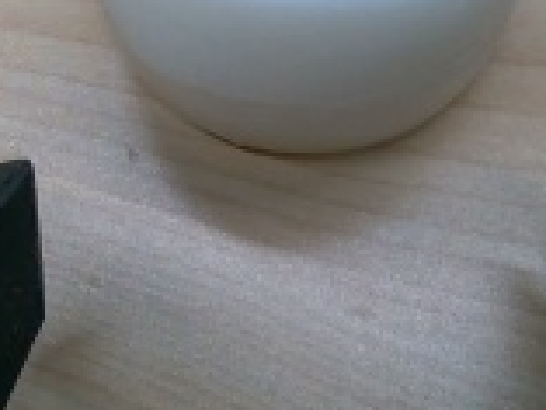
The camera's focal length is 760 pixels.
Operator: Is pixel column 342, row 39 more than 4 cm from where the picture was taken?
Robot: Yep.
